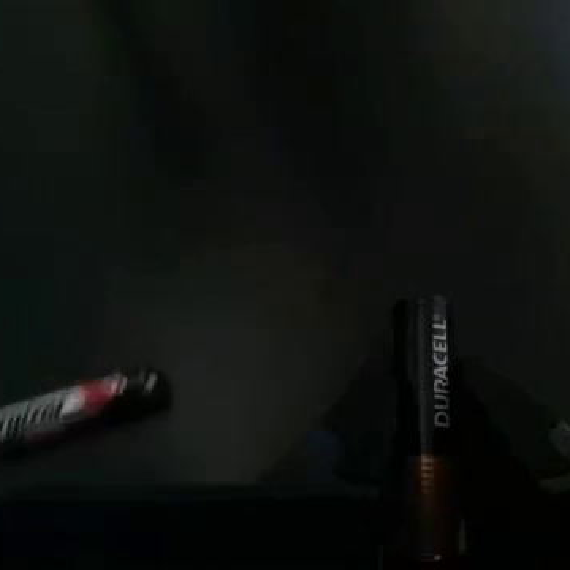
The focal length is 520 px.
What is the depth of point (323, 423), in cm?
7.4
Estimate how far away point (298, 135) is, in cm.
15.9
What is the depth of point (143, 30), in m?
0.174
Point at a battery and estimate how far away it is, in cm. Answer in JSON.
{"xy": [124, 395], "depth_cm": 11.9}
